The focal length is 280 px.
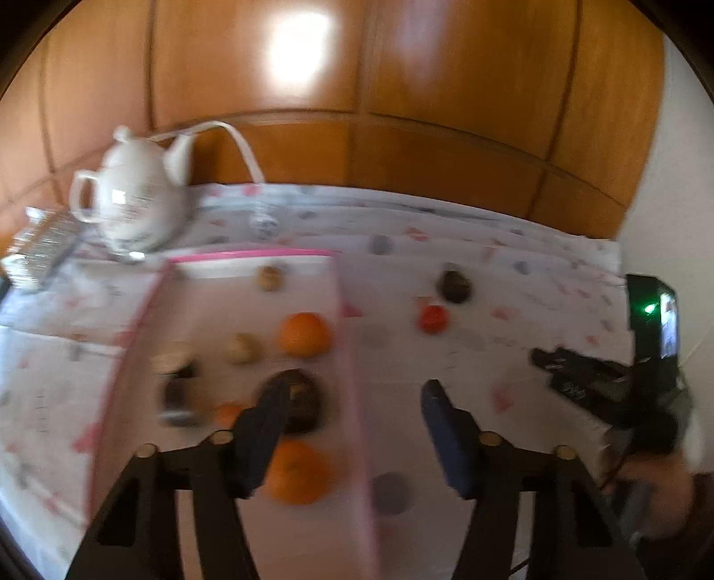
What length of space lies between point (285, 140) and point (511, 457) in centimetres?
48.5

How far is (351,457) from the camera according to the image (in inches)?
6.01

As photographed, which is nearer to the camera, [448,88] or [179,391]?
[179,391]

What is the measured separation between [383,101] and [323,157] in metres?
0.14

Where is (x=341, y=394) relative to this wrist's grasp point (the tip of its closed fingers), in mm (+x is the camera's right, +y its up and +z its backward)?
(-9, -25, -58)

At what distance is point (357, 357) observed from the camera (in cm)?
23.4

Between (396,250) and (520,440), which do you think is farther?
(396,250)

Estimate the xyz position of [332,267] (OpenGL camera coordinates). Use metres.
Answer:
(-0.023, 0.043, -0.272)

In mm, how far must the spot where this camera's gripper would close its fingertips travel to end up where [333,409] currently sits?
74

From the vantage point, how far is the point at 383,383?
21.9 centimetres

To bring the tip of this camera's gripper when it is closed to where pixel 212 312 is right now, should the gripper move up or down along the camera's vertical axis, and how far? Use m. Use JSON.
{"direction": "up", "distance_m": 0.033}

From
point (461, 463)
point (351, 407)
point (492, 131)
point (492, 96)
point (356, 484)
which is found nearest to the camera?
point (461, 463)

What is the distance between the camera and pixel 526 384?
9.15 inches

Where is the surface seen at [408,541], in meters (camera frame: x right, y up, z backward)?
(0.035, -0.150, -0.129)

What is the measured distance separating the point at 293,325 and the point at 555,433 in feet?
0.86

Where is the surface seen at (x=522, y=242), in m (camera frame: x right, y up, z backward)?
(0.310, 0.125, -0.428)

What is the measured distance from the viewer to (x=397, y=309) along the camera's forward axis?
0.28 m

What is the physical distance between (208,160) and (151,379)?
1.286 feet

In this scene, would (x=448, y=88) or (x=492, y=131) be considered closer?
(x=448, y=88)

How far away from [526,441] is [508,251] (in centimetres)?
28.6

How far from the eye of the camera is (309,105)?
34.4cm

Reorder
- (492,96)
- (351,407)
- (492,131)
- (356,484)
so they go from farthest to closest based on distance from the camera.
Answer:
(492,131), (492,96), (351,407), (356,484)

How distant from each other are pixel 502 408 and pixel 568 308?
0.831 ft

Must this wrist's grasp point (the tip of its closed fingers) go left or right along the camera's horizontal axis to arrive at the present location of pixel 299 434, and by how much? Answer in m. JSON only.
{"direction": "left", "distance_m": 0.039}

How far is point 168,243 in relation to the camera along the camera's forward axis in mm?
334

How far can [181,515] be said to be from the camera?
11.6 centimetres

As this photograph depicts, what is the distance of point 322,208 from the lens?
0.42m
